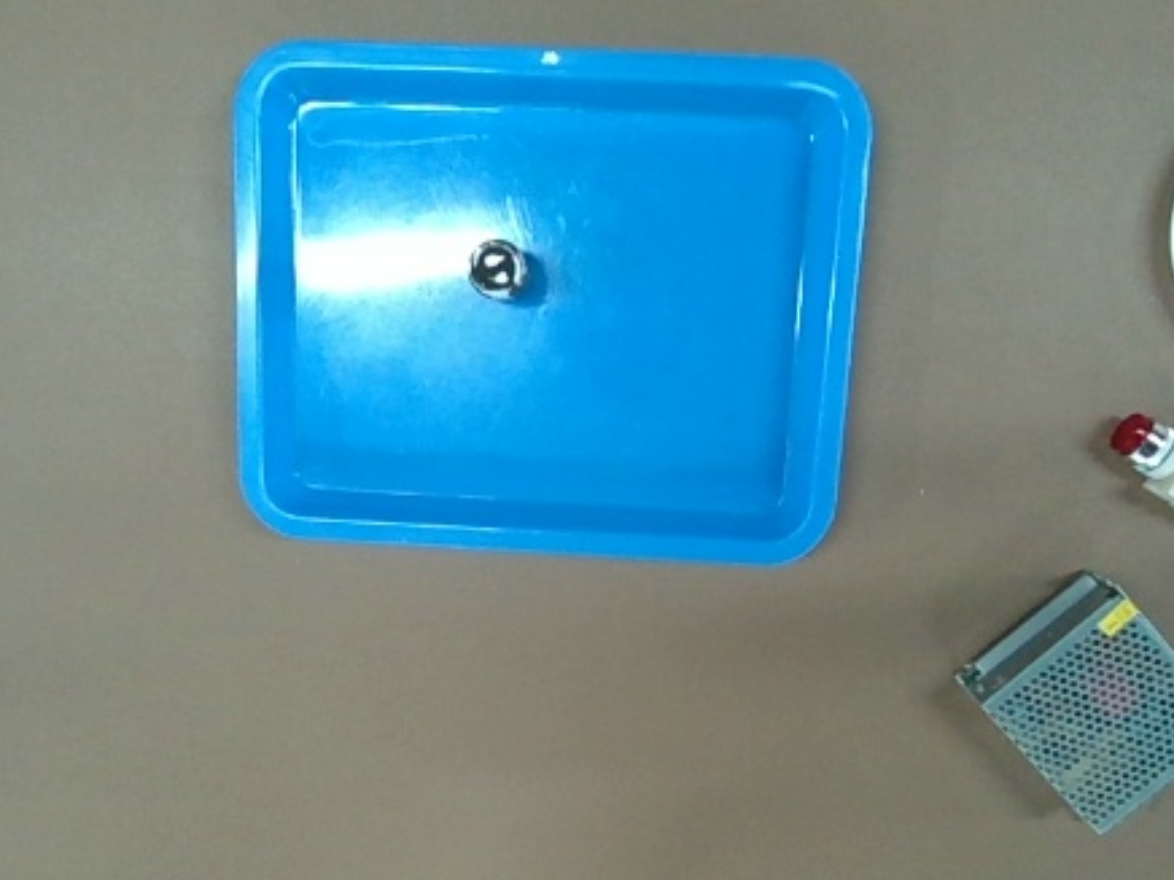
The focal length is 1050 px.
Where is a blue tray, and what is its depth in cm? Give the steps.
Position in the image: (639, 402)
Endpoints: (237, 291), (853, 313)
Size in the image = √((853 - 237)² + (313 - 291)²) = 616 px
Actual size ≈ 33.3 cm
Depth = focal length × actual size / size in the image = 1050 × 33.3 / 616 = 56.8 cm
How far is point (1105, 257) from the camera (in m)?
0.570
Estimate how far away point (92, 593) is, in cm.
63.3
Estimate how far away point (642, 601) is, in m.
0.620
